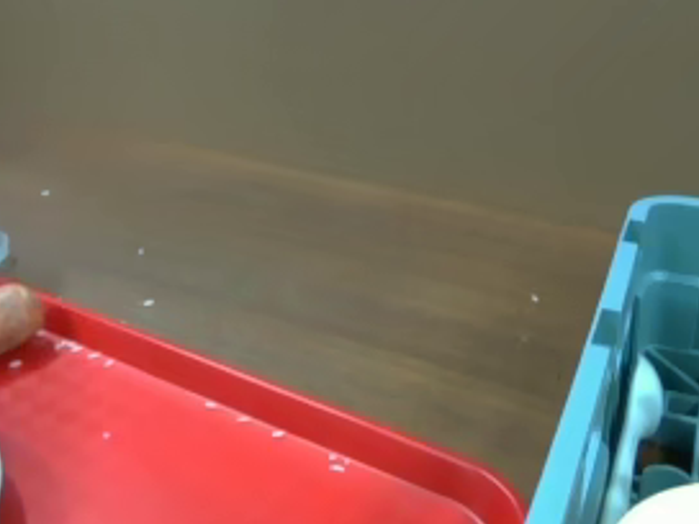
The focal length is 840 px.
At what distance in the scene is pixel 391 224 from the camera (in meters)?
0.636

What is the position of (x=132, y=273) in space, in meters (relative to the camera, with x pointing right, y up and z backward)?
(-0.146, -0.007, -0.571)

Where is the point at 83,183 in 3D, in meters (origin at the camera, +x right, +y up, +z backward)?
(-0.227, 0.068, -0.720)

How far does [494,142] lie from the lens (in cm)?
64.0

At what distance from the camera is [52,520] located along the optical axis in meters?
0.361

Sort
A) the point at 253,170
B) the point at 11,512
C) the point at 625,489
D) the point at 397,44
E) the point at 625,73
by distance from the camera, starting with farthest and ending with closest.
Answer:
the point at 253,170 > the point at 397,44 > the point at 625,73 > the point at 11,512 > the point at 625,489

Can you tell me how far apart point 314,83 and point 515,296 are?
0.275 metres

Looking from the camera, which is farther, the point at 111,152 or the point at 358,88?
the point at 111,152

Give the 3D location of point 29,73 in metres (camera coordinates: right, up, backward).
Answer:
(-0.330, 0.196, -0.867)

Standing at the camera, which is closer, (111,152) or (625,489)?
(625,489)

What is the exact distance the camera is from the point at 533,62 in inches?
23.64

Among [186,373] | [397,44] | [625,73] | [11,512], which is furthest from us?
[397,44]

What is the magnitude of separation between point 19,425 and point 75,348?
7.0 centimetres

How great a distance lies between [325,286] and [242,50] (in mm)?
274

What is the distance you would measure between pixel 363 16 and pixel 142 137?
282mm

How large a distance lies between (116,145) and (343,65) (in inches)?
10.19

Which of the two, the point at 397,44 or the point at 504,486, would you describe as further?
the point at 397,44

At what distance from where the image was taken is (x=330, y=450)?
0.398 meters

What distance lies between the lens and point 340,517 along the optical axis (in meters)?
0.360

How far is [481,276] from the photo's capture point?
0.561 m

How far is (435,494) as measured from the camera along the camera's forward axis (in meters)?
0.371

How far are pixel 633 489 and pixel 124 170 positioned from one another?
534 mm

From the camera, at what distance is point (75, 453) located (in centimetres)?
39.8
